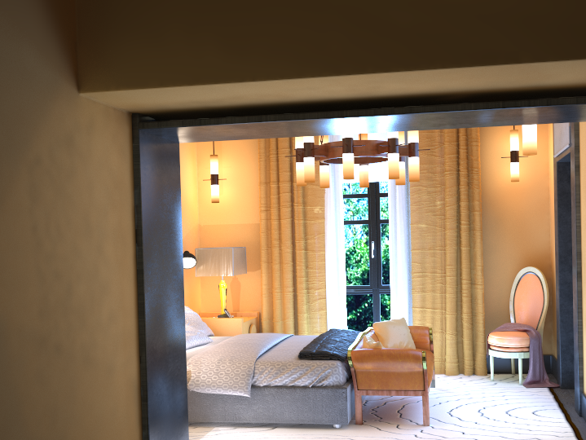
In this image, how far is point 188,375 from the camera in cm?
572

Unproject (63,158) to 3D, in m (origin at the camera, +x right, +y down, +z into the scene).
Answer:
(-1.02, -0.27, 3.30)

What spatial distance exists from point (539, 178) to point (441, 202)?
1.07 meters

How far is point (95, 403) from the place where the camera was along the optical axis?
347 centimetres

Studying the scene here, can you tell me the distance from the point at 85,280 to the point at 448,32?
199 centimetres

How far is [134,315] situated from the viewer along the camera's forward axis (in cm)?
393

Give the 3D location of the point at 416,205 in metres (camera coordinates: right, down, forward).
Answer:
(1.33, -0.15, 7.69)

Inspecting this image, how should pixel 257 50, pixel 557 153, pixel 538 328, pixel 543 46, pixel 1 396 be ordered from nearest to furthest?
pixel 1 396
pixel 543 46
pixel 257 50
pixel 557 153
pixel 538 328

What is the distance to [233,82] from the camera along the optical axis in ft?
10.8

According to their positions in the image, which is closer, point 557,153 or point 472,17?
point 472,17

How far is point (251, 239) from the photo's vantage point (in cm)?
826

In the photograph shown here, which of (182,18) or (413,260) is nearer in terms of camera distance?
(182,18)

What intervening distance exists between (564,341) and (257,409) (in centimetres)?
307

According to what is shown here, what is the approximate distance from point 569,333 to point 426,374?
198 centimetres

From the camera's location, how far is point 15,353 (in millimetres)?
2885

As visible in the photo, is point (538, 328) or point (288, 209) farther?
point (288, 209)

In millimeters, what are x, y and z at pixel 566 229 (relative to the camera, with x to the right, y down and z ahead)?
(2591, 87, 6725)

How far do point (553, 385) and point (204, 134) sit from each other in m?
4.49

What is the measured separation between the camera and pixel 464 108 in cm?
360

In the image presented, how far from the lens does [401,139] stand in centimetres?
632

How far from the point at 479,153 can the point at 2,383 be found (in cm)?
581

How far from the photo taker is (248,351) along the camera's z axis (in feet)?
19.5

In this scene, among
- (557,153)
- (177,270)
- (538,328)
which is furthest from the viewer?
(538,328)
